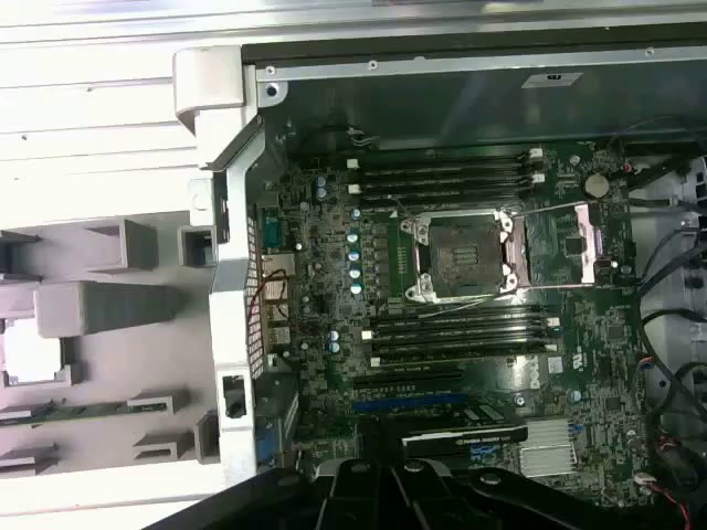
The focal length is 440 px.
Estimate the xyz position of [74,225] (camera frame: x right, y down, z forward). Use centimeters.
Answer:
(-23.4, -3.8, 36.6)

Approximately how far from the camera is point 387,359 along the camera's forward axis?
35.5 centimetres

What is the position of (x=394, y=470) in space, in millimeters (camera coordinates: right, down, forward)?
(12, 55, 120)

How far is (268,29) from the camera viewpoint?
38.3 cm

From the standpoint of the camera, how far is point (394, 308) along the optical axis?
1.177 feet

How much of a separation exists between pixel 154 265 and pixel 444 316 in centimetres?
24.5

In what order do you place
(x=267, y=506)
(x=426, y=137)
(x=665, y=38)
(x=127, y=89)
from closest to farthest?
(x=267, y=506) < (x=665, y=38) < (x=426, y=137) < (x=127, y=89)

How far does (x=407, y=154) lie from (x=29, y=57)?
33.9cm

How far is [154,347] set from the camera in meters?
0.36

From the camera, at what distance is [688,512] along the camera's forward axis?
342mm

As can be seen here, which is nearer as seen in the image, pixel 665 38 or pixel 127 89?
pixel 665 38

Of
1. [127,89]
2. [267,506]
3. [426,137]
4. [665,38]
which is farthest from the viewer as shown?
[127,89]

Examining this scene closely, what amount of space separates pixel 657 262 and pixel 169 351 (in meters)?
0.43

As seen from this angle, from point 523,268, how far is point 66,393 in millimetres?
391

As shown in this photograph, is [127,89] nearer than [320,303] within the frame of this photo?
No

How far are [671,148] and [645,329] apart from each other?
0.16 metres

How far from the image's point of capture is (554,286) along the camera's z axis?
36.1 centimetres

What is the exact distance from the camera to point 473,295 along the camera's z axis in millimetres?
359

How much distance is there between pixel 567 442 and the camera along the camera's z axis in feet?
1.15

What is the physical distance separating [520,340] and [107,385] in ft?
1.13

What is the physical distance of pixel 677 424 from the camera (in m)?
0.36

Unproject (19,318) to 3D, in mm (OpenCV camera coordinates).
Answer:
(-269, 38, 350)

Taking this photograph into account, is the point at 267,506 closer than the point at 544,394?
Yes
